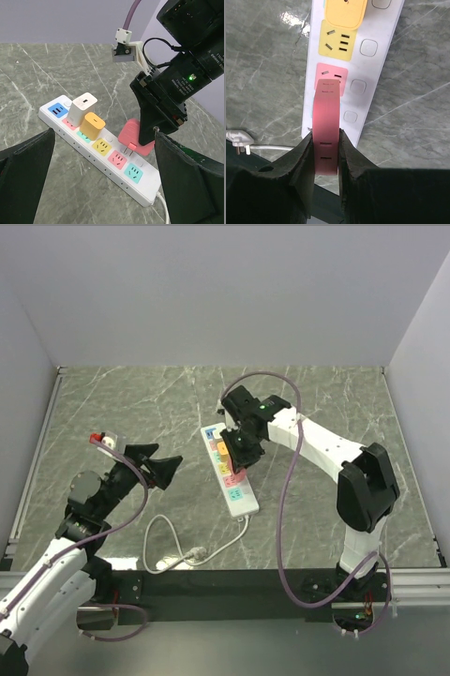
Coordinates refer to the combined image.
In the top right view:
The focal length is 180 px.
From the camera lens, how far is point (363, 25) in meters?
0.17

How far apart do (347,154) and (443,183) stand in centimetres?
6.3

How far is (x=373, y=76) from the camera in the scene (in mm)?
191

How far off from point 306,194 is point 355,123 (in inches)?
5.67

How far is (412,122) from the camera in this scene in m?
0.25

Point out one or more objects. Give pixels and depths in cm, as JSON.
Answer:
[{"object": "pink plug", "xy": [326, 117], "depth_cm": 11.4}]

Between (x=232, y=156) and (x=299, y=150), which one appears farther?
(x=232, y=156)

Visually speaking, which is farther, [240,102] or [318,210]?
[318,210]

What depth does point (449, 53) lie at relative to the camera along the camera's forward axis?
19.2cm

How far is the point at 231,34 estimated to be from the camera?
22.3cm

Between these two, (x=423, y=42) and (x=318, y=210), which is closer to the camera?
(x=423, y=42)

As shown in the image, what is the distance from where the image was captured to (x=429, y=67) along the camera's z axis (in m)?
0.20

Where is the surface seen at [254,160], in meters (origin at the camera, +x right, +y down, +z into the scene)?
(-0.165, 0.096, 0.359)

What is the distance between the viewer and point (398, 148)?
0.907 ft

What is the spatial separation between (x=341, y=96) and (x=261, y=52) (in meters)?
0.12

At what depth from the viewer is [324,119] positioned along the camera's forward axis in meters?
0.11

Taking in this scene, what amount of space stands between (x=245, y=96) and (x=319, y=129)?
20.8cm

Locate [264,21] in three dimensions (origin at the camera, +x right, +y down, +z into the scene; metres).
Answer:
(-0.085, -0.104, 0.208)
